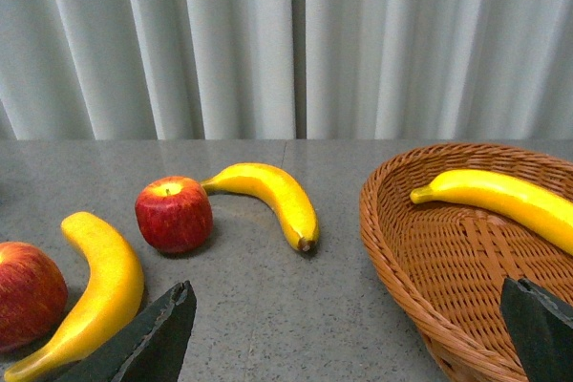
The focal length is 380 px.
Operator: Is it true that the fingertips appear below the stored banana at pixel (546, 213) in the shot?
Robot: yes
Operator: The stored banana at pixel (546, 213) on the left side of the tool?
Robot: no
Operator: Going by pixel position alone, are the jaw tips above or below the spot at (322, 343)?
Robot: above
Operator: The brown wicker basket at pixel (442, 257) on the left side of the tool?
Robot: no
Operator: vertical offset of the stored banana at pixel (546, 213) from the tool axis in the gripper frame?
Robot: down 11.4 cm
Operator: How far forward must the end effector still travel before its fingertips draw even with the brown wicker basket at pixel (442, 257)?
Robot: 19.6 cm
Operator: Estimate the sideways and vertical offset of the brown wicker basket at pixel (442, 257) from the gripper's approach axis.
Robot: right 11.4 cm / down 14.2 cm
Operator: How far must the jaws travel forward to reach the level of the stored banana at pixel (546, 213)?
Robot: 22.5 cm
